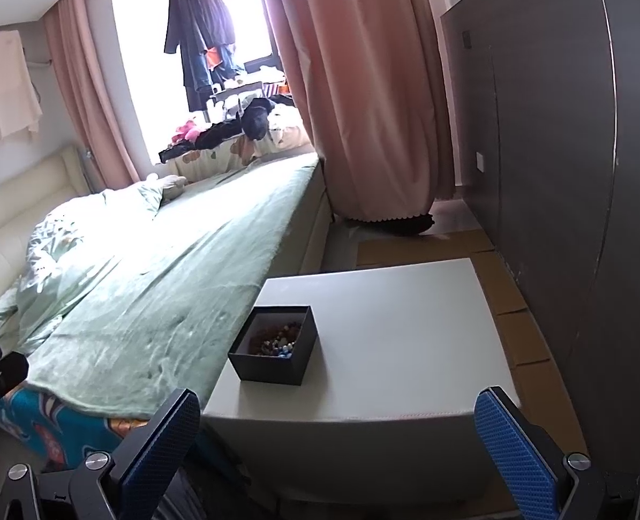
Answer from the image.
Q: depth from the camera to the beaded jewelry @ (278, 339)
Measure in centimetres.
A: Roughly 51.2cm.
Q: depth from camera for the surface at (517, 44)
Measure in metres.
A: Roughly 0.730m.
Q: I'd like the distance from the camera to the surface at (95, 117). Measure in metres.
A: Roughly 1.839m.
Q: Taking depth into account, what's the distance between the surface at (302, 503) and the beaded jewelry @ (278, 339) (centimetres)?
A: Roughly 45.9cm.
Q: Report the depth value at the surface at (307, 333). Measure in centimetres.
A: Roughly 49.5cm.
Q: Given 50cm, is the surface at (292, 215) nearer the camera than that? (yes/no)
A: No.
